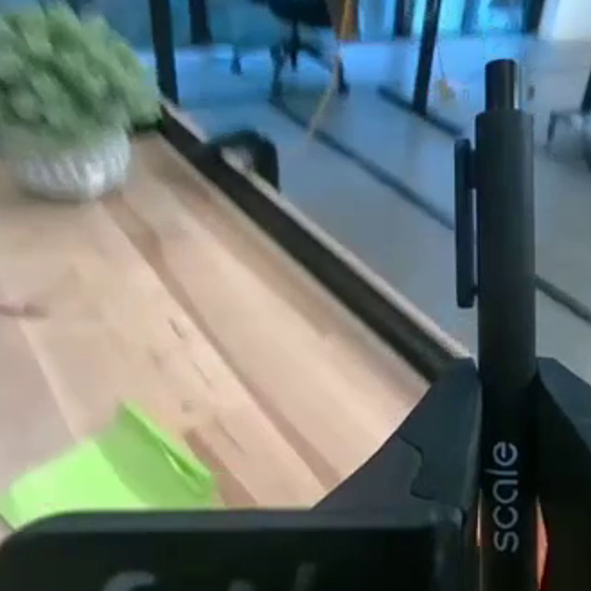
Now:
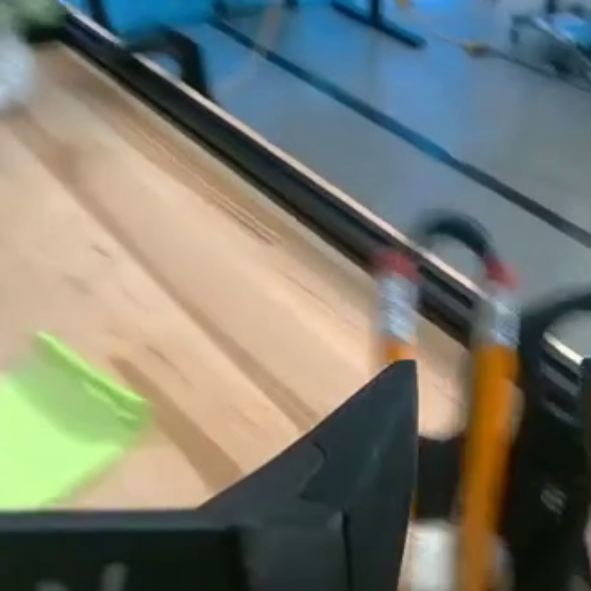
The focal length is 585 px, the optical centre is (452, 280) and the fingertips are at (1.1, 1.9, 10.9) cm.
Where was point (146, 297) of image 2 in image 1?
[214, 373]
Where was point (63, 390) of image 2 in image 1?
[143, 459]
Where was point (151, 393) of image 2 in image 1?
[216, 468]
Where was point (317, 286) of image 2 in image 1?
[362, 375]
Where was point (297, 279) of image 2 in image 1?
[345, 367]
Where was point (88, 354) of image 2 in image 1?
[165, 426]
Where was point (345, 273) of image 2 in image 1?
[386, 363]
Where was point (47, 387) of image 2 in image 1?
[127, 454]
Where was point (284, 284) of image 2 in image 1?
[334, 371]
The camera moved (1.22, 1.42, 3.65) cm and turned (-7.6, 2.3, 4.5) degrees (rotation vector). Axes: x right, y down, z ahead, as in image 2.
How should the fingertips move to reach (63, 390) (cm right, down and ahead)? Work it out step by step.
Same point in image 1: (143, 459)
Lens distortion: small
Without the rotation = (143, 459) rotated by (7.6, -2.3, -4.5) degrees = (135, 404)
Disparity in x = 135 - 63 = 72 px
Pixels from centre = 135 - 452 = -317 px
Depth = (focal length × move right - pixels from centre × move ahead) / disparity = (585 × 1.22 - (-317) × 3.65) / 72 = (713.7 - (-1157.05)) / 72 = 1870.75 / 72 = 26.0 cm
Right of the camera ≈ -17.5 cm
Down from the camera ≈ 5.0 cm
Offset = (right, down, depth) - fingertips = (-17.5, 5.0, 26.0) - (1.1, 1.9, 10.9) = (-18.6, 3.1, 15.1) cm
Between the fingers? no
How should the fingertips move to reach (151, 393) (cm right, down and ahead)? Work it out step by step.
Same point in image 1: (216, 468)
Lens distortion: small
Without the rotation = (216, 468) rotated by (7.6, -2.3, -4.5) degrees = (209, 406)
Disparity in x = 209 - 151 = 58 px
Pixels from centre = 209 - 452 = -243 px
Depth = (focal length × move right - pixels from centre × move ahead) / disparity = (585 × 1.22 - (-243) × 3.65) / 58 = (713.7 - (-886.95)) / 58 = 1600.65 / 58 = 27.6 cm
Right of the camera = (x - centre x) × depth / focal length = (151 - 452) × 27.6 / 585 = -14.2 cm
Down from the camera = (y - centre y) × depth / focal length = (393 - 280) × 27.6 / 585 = 5.3 cm
Offset = (right, down, depth) - fingertips = (-14.2, 5.3, 27.6) - (1.1, 1.9, 10.9) = (-15.3, 3.4, 16.7) cm
Between the fingers? no
